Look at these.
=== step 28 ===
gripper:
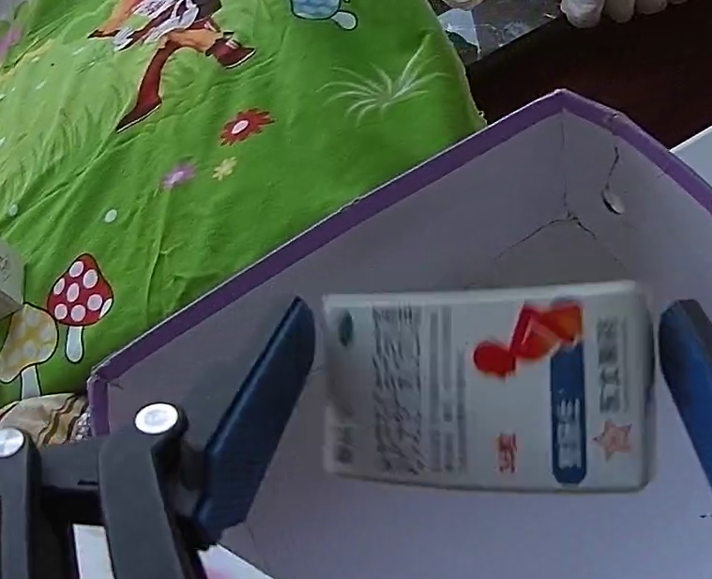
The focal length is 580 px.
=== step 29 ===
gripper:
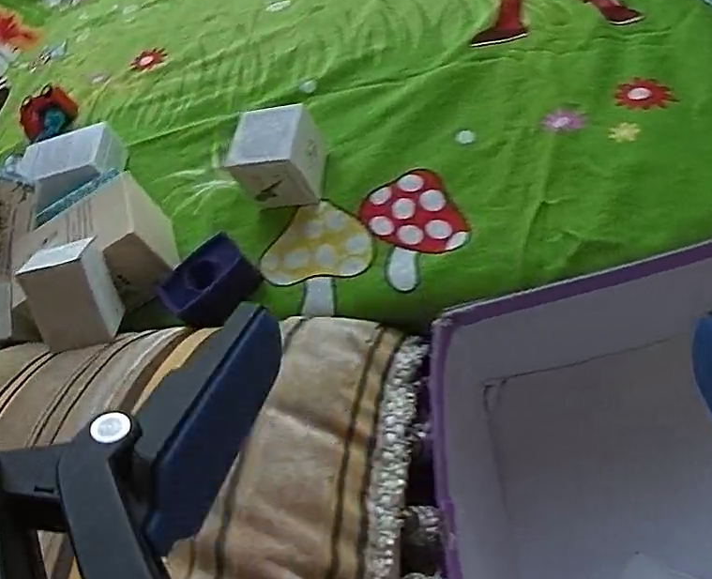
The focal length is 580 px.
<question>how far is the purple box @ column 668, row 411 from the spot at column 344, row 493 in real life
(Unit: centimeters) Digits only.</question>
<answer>20.1</answer>
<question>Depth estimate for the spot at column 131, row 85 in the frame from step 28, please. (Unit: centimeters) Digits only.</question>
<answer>41.8</answer>
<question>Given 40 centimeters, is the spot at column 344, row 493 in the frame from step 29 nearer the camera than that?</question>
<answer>yes</answer>
